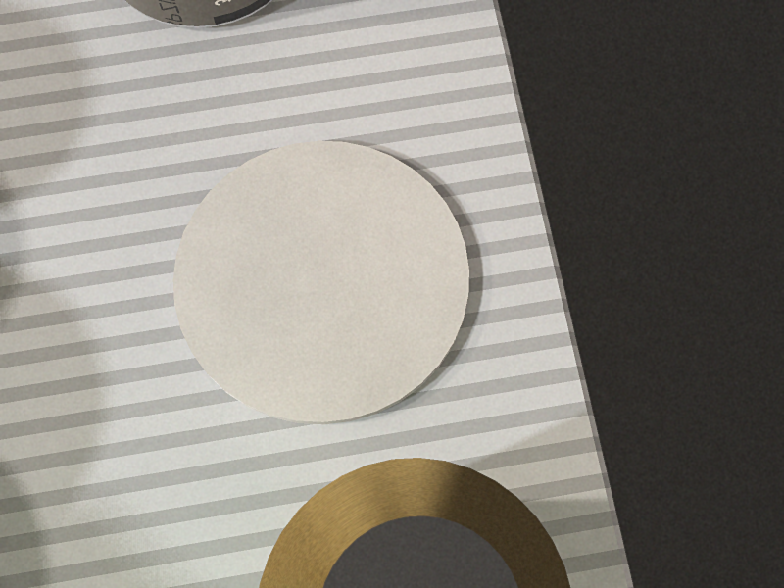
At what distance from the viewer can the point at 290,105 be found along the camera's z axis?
1.010 ft

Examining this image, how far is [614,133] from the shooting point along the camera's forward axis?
1.168m

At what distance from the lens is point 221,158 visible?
302 millimetres

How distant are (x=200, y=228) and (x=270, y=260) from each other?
0.023 m

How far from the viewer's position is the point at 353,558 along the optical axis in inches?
5.69

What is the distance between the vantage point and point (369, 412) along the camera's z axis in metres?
0.275

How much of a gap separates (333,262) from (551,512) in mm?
94

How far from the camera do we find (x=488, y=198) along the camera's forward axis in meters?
0.298

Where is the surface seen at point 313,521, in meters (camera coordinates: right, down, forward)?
(-0.014, 0.041, 0.177)

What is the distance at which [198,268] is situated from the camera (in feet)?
0.943

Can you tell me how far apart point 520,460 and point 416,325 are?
48 mm

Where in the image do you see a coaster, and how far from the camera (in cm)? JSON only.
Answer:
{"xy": [321, 282], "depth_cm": 28.6}

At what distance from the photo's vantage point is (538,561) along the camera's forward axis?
17.4 cm

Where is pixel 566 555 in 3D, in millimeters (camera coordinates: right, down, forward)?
(47, 71, 267)

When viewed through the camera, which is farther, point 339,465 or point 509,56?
point 509,56

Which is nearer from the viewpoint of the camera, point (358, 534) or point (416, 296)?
point (358, 534)
